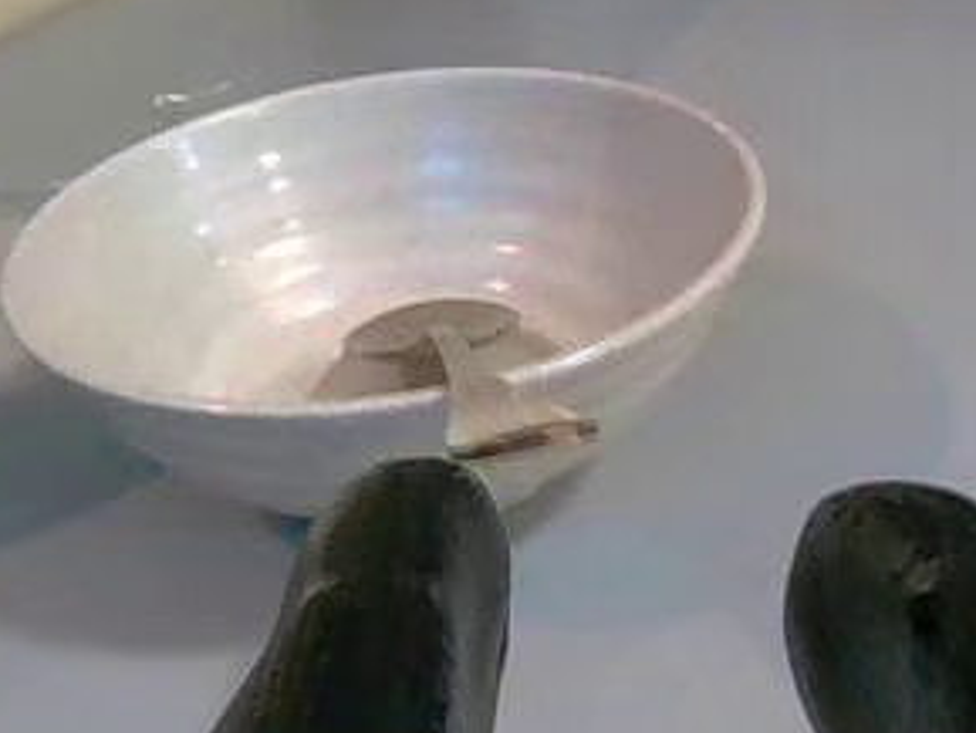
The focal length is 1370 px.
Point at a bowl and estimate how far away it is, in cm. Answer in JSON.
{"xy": [390, 282], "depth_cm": 34.6}
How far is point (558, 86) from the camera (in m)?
0.329
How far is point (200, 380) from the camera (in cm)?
31.9
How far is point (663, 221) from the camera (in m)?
0.306
